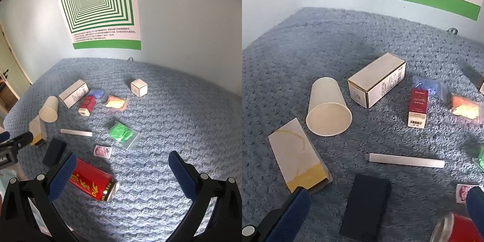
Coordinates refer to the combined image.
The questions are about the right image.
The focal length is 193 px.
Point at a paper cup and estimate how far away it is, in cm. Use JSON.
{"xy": [327, 110], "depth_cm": 26.2}
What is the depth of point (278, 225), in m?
0.07
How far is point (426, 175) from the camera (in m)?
0.27
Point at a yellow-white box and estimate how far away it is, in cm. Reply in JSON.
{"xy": [298, 159], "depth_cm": 24.2}
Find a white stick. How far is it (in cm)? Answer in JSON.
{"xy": [406, 160], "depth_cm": 27.5}
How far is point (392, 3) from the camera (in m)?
0.48
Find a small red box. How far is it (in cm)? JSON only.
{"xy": [418, 105], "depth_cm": 29.9}
